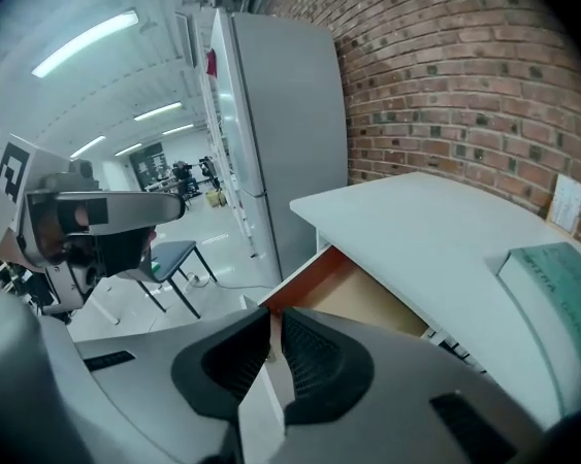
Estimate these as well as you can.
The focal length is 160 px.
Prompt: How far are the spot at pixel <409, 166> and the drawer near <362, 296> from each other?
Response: roughly 573 millimetres

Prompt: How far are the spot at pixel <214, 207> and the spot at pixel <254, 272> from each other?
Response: roughly 2163 millimetres

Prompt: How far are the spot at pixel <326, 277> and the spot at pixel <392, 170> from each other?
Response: roughly 584 millimetres

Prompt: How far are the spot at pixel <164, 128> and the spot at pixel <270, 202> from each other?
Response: roughly 4852 millimetres

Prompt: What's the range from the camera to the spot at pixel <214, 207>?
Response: roughly 2834 millimetres

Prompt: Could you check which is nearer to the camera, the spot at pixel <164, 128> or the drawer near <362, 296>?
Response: the drawer near <362, 296>

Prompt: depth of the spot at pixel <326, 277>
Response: roughly 442 millimetres

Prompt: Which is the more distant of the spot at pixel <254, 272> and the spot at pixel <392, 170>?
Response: the spot at pixel <254, 272>

